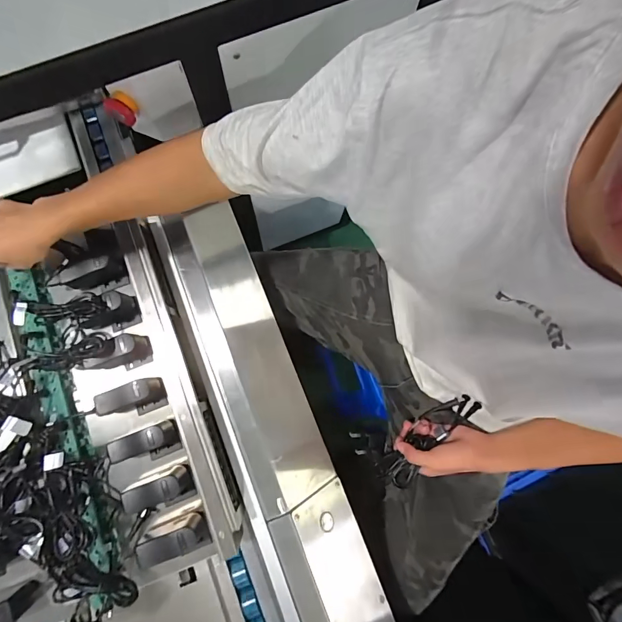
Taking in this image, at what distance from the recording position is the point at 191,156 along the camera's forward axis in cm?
36.8

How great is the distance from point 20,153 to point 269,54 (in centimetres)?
48.5

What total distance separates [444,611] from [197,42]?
1002 millimetres

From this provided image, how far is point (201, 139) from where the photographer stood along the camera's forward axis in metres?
0.353

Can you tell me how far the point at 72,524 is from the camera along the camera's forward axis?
0.401 m

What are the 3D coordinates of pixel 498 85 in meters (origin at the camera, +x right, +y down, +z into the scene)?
(0.108, -0.132, 0.214)

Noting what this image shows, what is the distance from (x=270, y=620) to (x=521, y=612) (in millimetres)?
523

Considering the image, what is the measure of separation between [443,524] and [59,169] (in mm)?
854

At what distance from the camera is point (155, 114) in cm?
43.9

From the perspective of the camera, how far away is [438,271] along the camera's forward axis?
1.209ft

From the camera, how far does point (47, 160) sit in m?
0.568

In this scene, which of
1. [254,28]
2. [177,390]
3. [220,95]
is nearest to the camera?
[254,28]

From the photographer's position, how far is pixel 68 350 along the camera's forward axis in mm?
430

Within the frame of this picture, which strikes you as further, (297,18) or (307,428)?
(307,428)

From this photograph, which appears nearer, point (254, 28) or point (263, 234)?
point (254, 28)

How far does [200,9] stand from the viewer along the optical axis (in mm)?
312

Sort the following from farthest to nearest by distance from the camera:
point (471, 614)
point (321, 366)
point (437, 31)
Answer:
1. point (321, 366)
2. point (471, 614)
3. point (437, 31)

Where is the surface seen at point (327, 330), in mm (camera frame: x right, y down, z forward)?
(27, 34, 668)

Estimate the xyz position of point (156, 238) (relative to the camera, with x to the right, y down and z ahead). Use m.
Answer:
(-0.230, -0.107, 0.516)

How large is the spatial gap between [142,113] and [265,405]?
0.617 m

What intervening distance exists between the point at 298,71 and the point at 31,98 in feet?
0.958

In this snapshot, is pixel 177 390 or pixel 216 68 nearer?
pixel 216 68

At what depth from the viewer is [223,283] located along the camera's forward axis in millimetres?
719
